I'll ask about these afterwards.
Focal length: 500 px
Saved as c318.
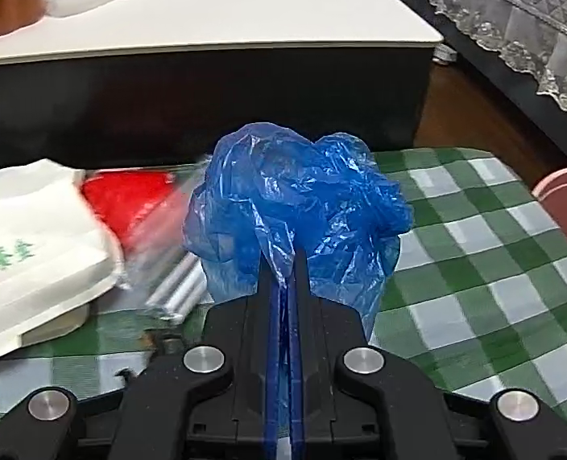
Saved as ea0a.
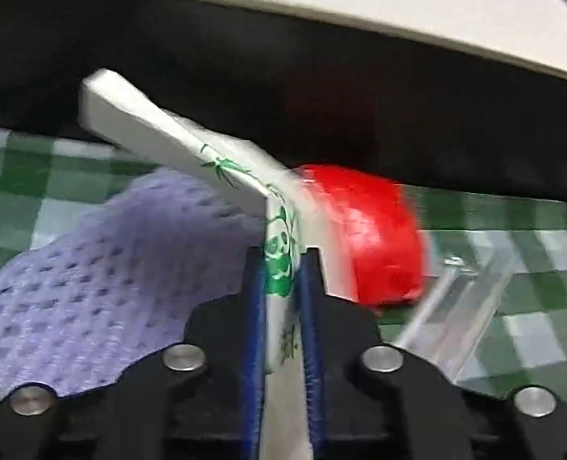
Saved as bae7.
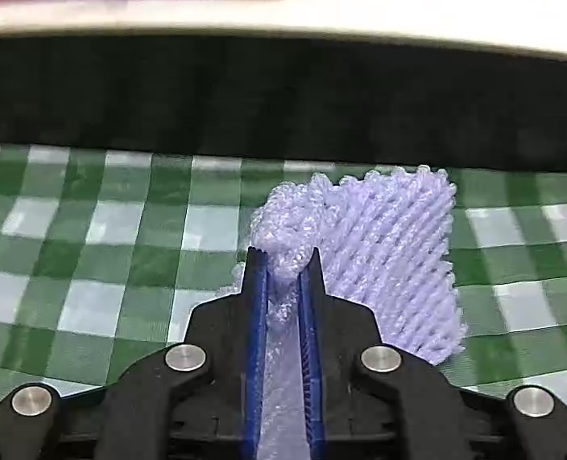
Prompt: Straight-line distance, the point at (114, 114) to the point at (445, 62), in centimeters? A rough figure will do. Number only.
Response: 20

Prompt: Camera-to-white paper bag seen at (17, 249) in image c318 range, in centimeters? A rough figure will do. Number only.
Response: 24

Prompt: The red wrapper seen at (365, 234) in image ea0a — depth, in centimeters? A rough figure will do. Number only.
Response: 22

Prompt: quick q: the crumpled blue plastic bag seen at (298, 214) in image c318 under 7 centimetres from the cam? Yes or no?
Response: no

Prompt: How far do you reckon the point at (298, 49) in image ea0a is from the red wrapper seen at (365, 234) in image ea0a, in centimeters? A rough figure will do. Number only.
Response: 9

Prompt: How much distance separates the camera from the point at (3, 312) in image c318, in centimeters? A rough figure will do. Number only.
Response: 22

